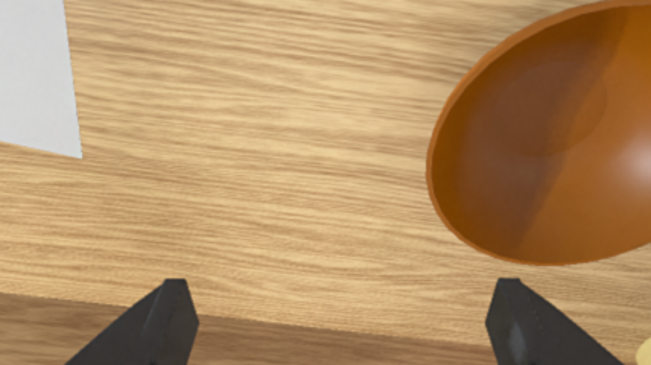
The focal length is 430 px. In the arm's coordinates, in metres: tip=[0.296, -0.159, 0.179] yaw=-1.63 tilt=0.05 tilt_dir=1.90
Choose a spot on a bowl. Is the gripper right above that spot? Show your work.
Bowl: pixel (597, 131)
Going straight down, the gripper lands at: (352, 69)
Gap right in the picture ≈ 0.151 m
Gap up in the picture ≈ -0.037 m
Picture right, in the arm's axes = (cos(yaw), sin(yaw)) = (cos(-1.63), sin(-1.63)) = (-0.059, -0.998)
Picture up, in the arm's axes = (-sin(yaw), cos(yaw)) = (0.998, -0.059)
Move = gap right × picture right + gap up × picture up = 0.151 × (-0.059, -0.998) + (-0.037) × (0.998, -0.059) = (-0.046, -0.149) m
Goal = tip + move = (0.296, -0.159) + (-0.046, -0.149) = (0.250, -0.308) m
Length of the move = √((-0.046)² + (-0.149)²) = 0.156 m
Lined up (within 0.02 m)? 0.156 ≥ 0.02, so no
